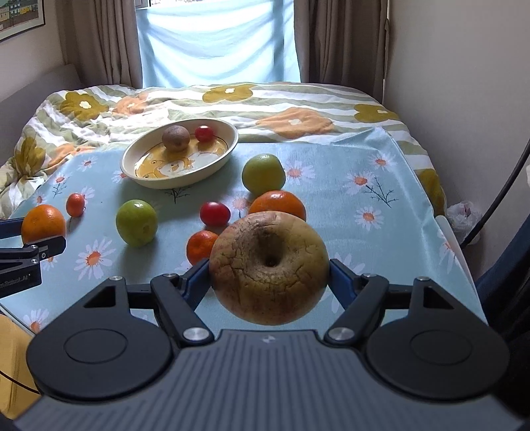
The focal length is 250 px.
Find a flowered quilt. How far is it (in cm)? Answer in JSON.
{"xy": [103, 117], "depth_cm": 106.3}
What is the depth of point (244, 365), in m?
0.05
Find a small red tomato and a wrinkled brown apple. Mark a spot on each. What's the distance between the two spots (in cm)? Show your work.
Small red tomato: pixel (214, 213), depth ~ 27.7 cm
Wrinkled brown apple: pixel (269, 264), depth ~ 12.1 cm
Difference in the image plane ~ 6.4 cm
Depth difference = 27.7 - 12.1 = 15.6 cm
Total distance = sqrt(difference in the image plane**2 + depth difference**2) = sqrt(6.4**2 + 15.6**2) = 16.9 cm
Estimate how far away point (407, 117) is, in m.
1.07
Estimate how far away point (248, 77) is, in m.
1.53
